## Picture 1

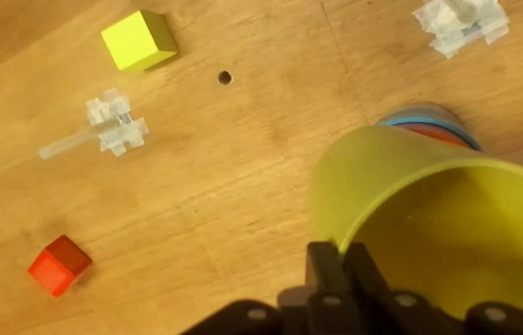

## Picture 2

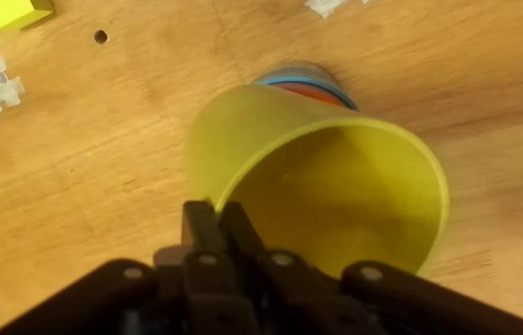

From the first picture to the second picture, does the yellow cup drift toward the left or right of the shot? Left.
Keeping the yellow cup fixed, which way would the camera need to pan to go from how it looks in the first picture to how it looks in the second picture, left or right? Right.
